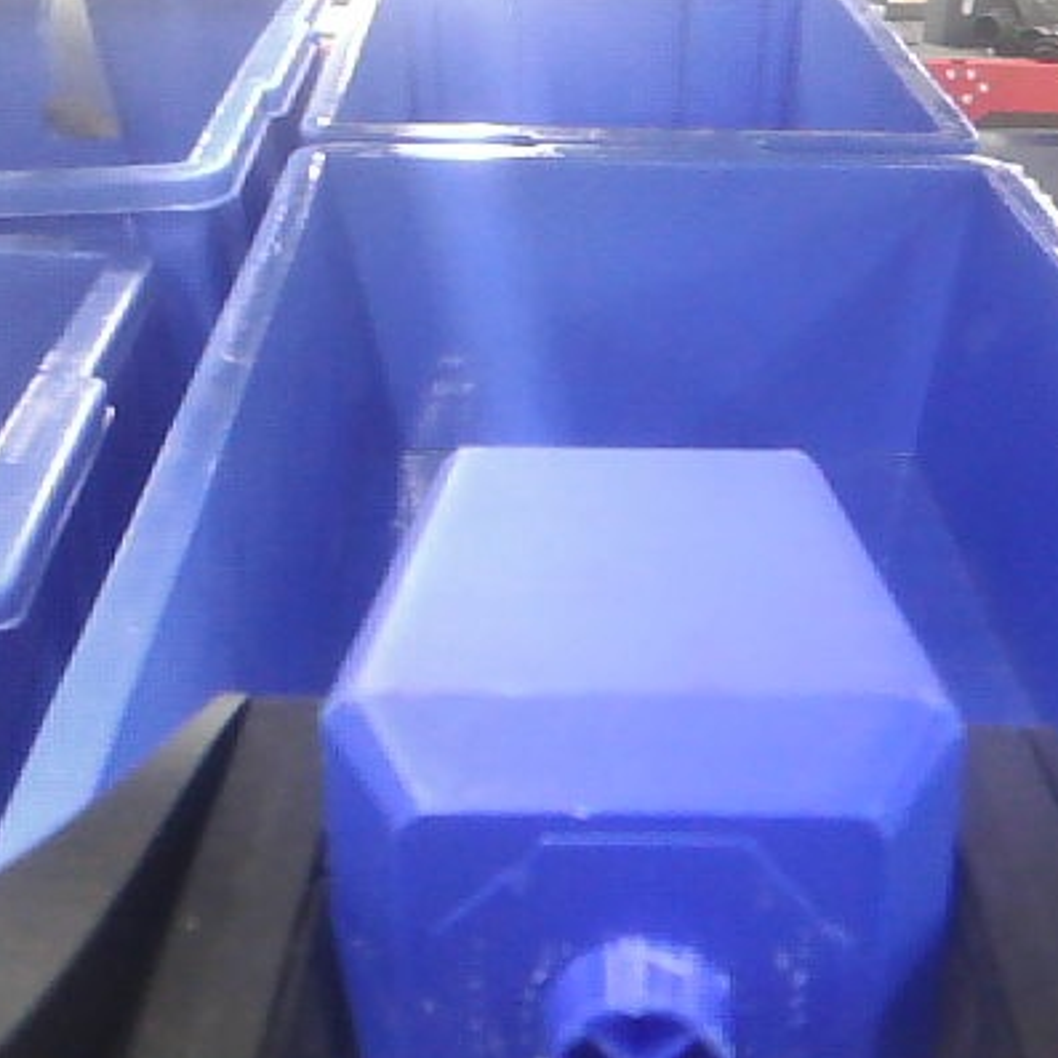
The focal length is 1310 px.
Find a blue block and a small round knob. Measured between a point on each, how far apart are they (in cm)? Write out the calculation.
Blue block: at (643, 739), depth ~ 8.2 cm
Small round knob: at (635, 1035), depth ~ 8.3 cm
Gap in the image plane ~ 1.9 cm
Depth gap = 8.3 - 8.2 = 0.1 cm
Distance = sqrt(gap in the image plane**2 + depth gap**2) = sqrt(1.9**2 + 0.1**2) = 1.9 cm
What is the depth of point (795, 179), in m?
0.650
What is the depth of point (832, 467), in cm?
71.7
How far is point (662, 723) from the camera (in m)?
0.083
